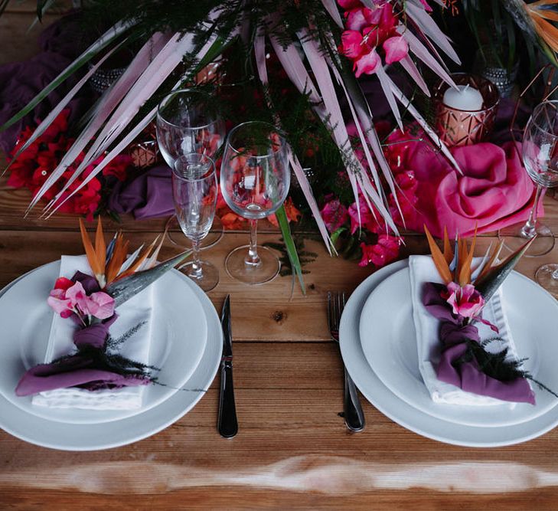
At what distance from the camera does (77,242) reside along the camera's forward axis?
1.04 m

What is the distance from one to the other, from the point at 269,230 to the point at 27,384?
470 mm

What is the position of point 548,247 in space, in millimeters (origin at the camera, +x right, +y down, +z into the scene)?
(428, -12, 1072)

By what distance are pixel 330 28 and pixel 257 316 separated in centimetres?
41

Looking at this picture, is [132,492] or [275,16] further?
[275,16]

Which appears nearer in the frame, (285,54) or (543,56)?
(285,54)

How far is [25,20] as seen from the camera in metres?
1.57

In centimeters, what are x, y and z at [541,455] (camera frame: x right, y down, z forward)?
(31, 23, 79)

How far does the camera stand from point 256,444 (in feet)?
2.59

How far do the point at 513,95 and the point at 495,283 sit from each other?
25.2 inches

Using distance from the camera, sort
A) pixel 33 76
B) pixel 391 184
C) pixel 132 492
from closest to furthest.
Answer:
pixel 132 492 < pixel 391 184 < pixel 33 76

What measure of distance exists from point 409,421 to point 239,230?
1.42 ft

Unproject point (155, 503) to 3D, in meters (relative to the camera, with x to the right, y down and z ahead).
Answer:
(-0.14, 0.27, 0.73)

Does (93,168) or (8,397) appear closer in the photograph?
(8,397)

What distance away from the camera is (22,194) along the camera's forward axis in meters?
1.12

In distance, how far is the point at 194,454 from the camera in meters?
0.78

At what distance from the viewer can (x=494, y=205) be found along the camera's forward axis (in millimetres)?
1072

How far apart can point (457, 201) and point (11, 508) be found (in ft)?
2.46

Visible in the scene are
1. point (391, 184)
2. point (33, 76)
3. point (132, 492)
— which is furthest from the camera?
point (33, 76)

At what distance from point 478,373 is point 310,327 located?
0.81 feet

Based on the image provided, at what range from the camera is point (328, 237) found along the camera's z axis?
1.02 metres

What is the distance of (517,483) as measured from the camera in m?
0.76

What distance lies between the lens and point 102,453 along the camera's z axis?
76 centimetres
